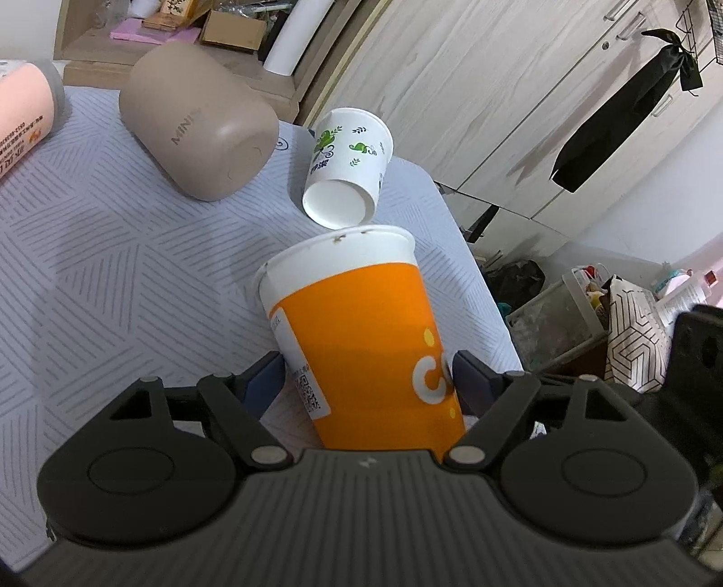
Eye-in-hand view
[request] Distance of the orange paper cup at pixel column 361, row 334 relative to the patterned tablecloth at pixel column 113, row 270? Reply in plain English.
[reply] Measured point to point, the patterned tablecloth at pixel column 113, row 270 and the orange paper cup at pixel column 361, row 334 are 0.135 m apart.
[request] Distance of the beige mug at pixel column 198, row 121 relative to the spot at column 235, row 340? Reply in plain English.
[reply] Measured point to point, the spot at column 235, row 340 and the beige mug at pixel column 198, row 121 are 0.118 m apart.
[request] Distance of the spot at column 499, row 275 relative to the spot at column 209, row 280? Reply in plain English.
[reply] Measured point to point, the spot at column 209, row 280 and the spot at column 499, row 275 are 1.154 m apart.
